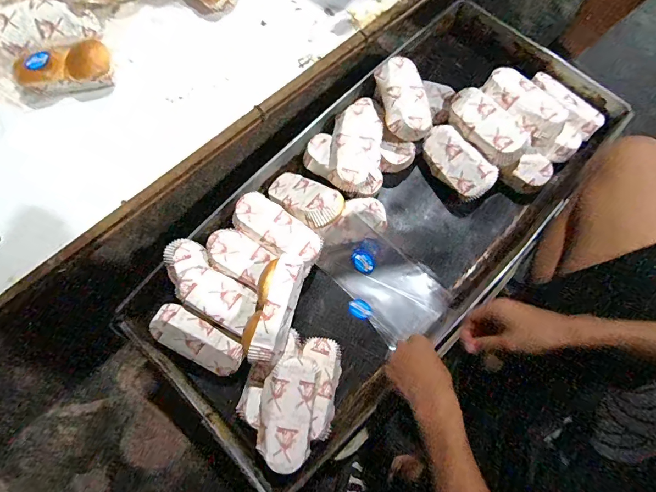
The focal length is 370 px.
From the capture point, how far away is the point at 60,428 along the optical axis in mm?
722

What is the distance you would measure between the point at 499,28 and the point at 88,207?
0.753 m

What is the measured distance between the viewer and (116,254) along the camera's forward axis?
79.3cm

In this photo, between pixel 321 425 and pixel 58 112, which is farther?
pixel 58 112

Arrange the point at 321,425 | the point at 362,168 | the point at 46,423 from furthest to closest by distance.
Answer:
the point at 46,423 > the point at 362,168 > the point at 321,425

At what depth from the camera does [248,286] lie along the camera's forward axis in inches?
21.62

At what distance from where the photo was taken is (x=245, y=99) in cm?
58.0

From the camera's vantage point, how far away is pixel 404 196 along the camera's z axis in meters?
0.666

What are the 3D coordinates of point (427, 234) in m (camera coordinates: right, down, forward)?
(0.173, -0.020, 0.650)

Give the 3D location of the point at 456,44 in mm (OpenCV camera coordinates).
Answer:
(246, -386, 716)

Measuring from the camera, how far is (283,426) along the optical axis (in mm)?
473

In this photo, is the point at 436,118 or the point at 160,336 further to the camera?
the point at 436,118

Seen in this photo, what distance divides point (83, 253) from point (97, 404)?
0.392 m

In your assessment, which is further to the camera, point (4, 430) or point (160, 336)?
point (4, 430)

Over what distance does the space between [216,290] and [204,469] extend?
0.408 metres

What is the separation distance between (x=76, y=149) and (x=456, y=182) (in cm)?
60.1

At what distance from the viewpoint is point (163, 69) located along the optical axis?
0.591 m

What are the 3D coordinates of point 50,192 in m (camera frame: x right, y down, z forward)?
(-0.408, -0.079, 0.548)

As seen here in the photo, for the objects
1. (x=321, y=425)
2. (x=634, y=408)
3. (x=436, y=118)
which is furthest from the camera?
(x=436, y=118)

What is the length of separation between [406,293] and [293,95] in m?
0.363

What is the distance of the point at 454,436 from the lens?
1.291ft

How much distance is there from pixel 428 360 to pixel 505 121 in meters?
0.394

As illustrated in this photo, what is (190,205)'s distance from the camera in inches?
32.88
